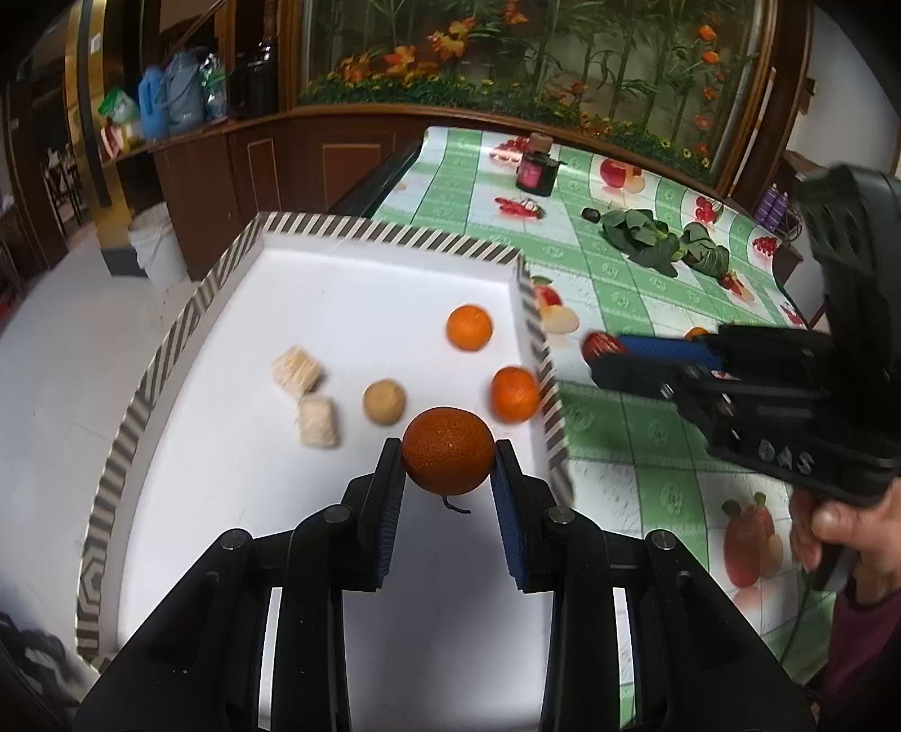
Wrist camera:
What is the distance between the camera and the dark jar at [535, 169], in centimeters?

About 42.2 centimeters.

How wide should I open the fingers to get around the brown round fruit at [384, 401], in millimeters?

About 24 millimeters.

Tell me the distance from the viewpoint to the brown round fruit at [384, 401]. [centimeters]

About 17.6 centimeters.

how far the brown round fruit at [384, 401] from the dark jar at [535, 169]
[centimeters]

About 41.8 centimeters.

